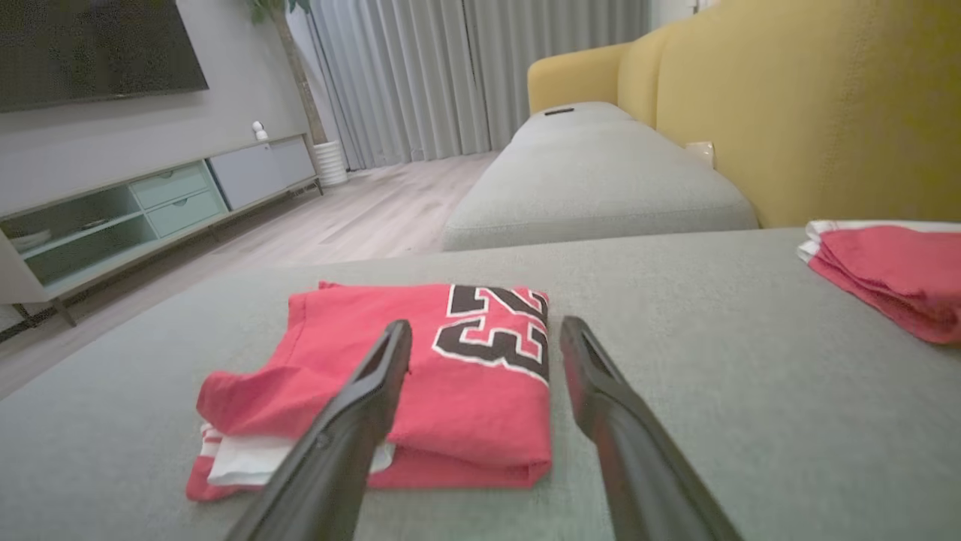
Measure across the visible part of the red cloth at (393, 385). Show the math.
Physical size ≈ 19.7 cm
Edges: (204, 382), (548, 388)
Apparent size = √((548 - 204)² + (388 - 382)²) = 344 px
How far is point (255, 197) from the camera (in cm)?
239.1
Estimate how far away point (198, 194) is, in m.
2.024
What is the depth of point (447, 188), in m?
2.538
